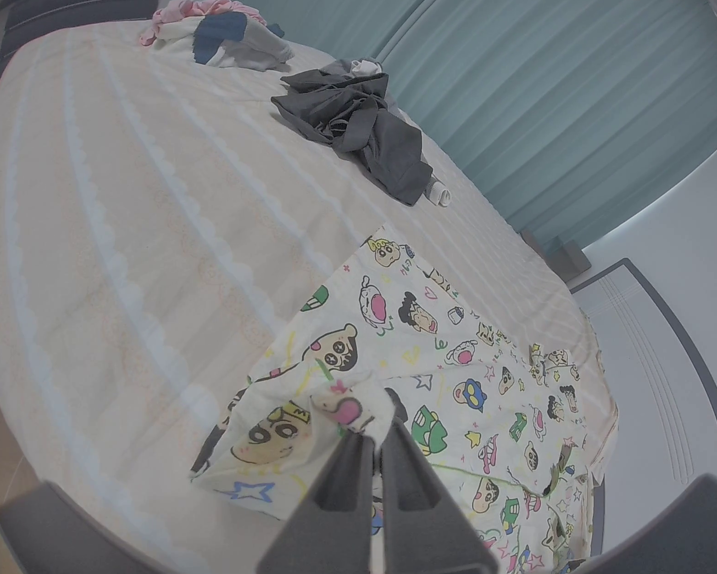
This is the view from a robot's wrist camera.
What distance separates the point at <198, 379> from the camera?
12.7 cm
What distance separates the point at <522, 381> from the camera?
32.9 cm
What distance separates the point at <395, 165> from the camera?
38.1 cm
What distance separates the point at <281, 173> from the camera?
27.1 cm
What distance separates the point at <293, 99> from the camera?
31.7 cm
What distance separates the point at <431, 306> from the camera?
29.5 cm
